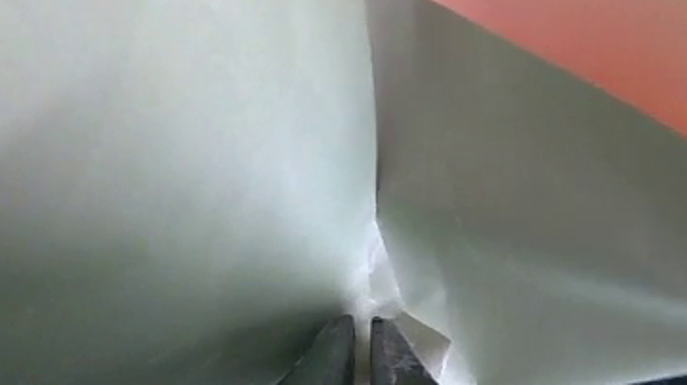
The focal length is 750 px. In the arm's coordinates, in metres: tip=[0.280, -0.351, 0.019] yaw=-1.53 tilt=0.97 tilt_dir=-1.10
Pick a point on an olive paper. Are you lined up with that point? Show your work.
Olive paper: at (41, 65)
Going straight down, the gripper lands at: (349, 329)
Offset right in the image: about -0.053 m
Offset up in the image: about 0.067 m
Image right, in the arm's axes = (cos(yaw), sin(yaw)) = (cos(-1.53), sin(-1.53)) = (0.041, -0.999)
Image up, in the arm's axes = (-sin(yaw), cos(yaw)) = (0.999, 0.041)
Move = offset right * image right + offset up * image up = -0.053 * (0.041, -0.999) + 0.067 * (0.999, 0.041) = (0.065, 0.056) m
Target = tip + move = (0.280, -0.351) + (0.065, 0.056) = (0.345, -0.295) m
Distance to move = sqrt(0.065^2 + 0.056^2) = 0.086 m
Lined up (within 0.02 m)? 0.086 >= 0.02, so no
